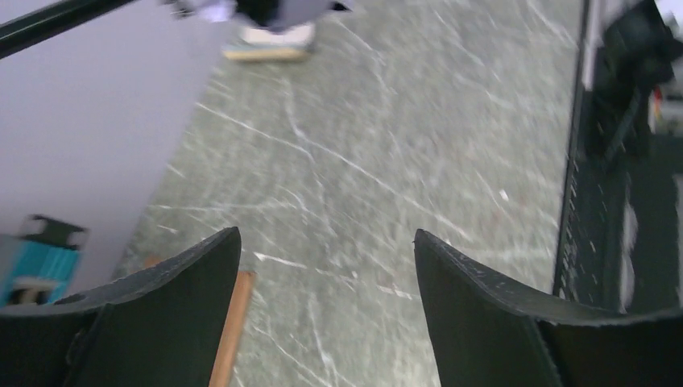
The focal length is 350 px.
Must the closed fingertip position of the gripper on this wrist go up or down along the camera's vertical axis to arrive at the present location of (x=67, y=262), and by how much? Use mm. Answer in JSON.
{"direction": "down", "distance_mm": 38}

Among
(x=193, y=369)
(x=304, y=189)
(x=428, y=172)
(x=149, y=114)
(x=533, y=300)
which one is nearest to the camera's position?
(x=533, y=300)

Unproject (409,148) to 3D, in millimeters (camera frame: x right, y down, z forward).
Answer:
(113, -77, 569)

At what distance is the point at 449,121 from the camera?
1.865 ft

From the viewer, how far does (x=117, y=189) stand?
625 mm

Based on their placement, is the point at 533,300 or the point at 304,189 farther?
the point at 304,189

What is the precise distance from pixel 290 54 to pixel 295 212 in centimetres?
33.6

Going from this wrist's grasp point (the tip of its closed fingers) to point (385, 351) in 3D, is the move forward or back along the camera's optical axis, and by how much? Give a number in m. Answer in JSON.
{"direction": "forward", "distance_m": 0.315}

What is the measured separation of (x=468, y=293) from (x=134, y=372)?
0.078m

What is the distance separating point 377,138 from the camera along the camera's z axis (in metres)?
0.595

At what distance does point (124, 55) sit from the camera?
59.6 centimetres

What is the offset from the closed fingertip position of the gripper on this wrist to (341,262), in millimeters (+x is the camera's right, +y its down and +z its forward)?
(7, 84, 380)

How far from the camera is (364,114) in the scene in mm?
620

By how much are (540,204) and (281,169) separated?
41.4 cm

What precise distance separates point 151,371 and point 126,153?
662 millimetres

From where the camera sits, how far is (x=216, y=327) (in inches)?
4.76

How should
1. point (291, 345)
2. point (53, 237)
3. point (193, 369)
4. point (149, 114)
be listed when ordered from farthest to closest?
point (149, 114) > point (291, 345) > point (53, 237) > point (193, 369)

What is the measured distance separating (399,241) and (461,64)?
1.088 feet

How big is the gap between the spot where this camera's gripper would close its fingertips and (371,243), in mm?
385

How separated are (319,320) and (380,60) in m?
0.476

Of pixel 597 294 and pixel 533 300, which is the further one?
pixel 597 294

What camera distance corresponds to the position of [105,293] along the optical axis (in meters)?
0.079

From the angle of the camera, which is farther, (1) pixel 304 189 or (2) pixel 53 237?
(1) pixel 304 189

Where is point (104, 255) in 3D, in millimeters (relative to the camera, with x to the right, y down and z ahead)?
(-428, 109, 623)

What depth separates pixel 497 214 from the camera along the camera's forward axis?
0.491 m

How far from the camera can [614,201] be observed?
45.2 centimetres

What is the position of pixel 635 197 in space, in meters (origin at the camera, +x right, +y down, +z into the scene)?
(0.381, 0.002, 0.445)
